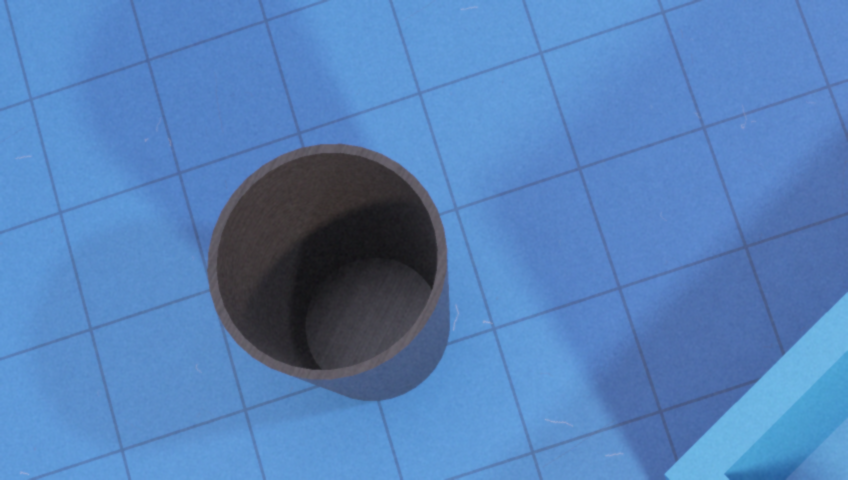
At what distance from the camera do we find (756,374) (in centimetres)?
79.4

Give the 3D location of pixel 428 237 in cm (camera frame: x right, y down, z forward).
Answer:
(0.1, -0.1, 75.8)

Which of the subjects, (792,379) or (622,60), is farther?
(622,60)

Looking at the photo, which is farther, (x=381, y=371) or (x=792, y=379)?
(x=381, y=371)

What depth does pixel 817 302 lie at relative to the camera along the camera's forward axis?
2.616 ft

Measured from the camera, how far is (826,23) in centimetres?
82.3

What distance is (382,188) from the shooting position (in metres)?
0.758

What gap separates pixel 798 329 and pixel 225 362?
0.652 feet

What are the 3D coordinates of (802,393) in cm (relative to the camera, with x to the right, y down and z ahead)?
(10.8, 4.4, 66.9)

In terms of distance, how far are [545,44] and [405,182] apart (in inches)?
4.84

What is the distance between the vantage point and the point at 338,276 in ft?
2.691

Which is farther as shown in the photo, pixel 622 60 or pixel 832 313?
pixel 622 60

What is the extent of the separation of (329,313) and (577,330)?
0.284 feet

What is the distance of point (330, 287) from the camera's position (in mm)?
820

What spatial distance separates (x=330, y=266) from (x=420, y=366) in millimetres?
61

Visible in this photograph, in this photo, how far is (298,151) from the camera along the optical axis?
74.2 cm

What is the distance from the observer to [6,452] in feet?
2.707
